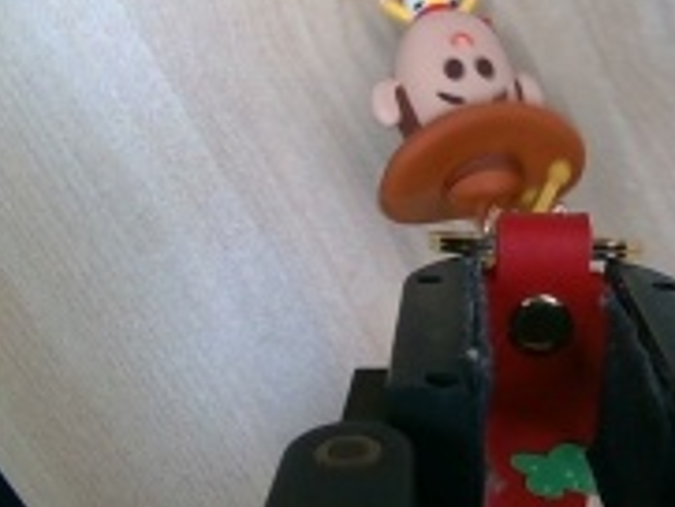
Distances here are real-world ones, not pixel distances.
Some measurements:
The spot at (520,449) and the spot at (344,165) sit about 12.0 centimetres from each other.
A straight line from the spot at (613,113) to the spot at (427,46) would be 5.3 centimetres long.
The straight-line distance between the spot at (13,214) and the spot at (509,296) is 16.2 centimetres.
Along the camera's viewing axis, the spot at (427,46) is 16.6 centimetres out.
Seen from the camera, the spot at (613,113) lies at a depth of 18.8 centimetres.
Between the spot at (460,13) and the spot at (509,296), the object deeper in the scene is the spot at (460,13).
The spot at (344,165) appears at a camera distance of 20.0 centimetres.
